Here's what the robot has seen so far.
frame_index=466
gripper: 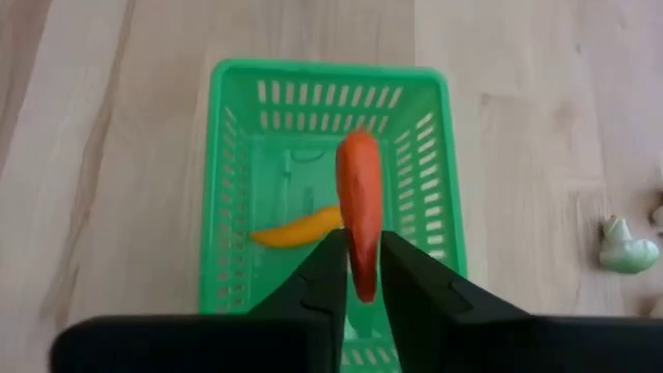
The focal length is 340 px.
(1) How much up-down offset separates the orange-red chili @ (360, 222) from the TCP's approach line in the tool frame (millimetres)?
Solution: up: 10
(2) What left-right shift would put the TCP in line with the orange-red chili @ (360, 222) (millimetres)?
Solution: left: 3
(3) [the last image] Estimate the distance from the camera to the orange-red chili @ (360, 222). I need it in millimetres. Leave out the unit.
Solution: 103
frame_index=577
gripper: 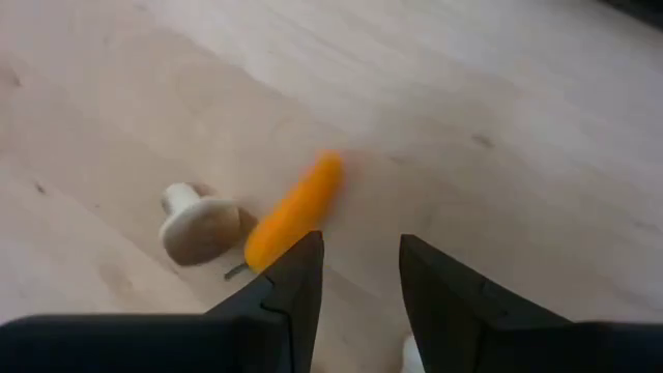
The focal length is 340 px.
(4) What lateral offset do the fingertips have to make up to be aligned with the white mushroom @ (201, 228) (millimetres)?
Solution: left: 57
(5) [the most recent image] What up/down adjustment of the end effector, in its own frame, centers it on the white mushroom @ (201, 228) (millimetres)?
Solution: up: 2
